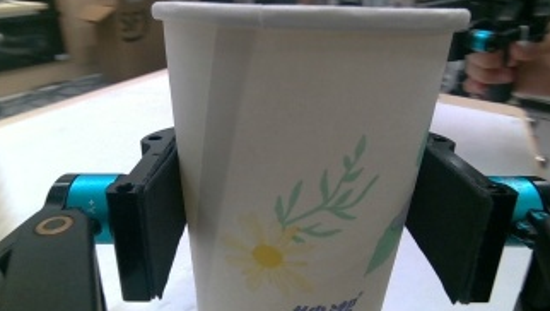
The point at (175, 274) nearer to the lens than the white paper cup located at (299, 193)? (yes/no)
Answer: no
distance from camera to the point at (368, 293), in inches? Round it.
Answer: 3 inches
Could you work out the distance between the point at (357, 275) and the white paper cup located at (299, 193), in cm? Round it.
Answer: 3 centimetres
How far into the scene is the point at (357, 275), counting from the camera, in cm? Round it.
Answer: 8 centimetres
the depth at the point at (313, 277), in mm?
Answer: 80 millimetres
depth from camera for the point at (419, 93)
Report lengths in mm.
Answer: 68 millimetres
